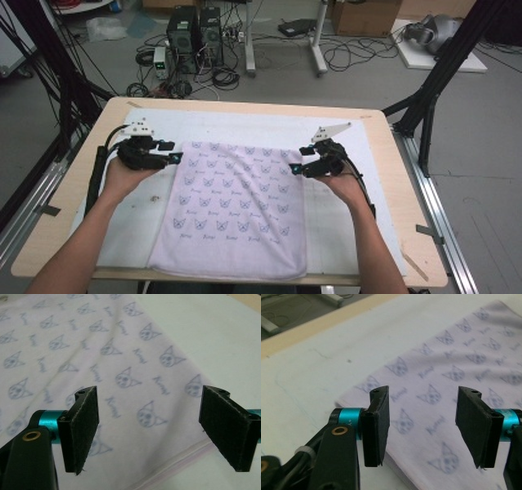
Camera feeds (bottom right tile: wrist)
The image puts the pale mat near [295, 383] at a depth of 0.250 m.
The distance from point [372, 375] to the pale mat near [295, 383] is 0.104 m.
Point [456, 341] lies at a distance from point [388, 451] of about 0.220 m.
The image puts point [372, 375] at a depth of 0.255 m.
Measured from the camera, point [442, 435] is 0.198 m away.
